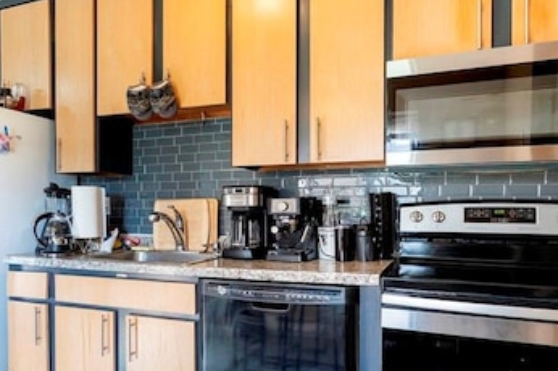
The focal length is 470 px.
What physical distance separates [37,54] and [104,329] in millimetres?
1734

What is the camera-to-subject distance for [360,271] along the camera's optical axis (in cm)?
183

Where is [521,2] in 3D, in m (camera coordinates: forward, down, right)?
(2.00, -0.70, 0.92)

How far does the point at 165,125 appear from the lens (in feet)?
9.21

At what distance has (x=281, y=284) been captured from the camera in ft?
6.07

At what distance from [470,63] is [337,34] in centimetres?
58

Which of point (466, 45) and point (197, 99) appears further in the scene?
point (197, 99)

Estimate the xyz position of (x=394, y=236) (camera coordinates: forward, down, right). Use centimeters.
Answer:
(230, 25, 53)

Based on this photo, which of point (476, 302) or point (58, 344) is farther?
point (58, 344)

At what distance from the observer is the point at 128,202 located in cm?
286

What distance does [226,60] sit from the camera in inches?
94.4

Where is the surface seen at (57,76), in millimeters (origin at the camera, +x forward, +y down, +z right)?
(2724, -651, -1341)

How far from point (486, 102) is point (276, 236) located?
107 cm

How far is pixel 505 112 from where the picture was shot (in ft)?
6.41

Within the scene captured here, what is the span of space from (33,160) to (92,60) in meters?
0.68

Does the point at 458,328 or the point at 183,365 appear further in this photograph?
the point at 183,365

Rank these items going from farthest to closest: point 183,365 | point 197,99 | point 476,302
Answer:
point 197,99
point 183,365
point 476,302

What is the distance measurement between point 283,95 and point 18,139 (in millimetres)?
1519

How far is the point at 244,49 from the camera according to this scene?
7.72 feet

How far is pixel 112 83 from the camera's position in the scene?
102 inches

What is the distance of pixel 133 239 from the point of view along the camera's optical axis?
9.17 ft

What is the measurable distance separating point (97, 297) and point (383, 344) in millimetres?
1322

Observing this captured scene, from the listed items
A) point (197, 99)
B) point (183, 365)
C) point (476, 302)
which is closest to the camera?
point (476, 302)
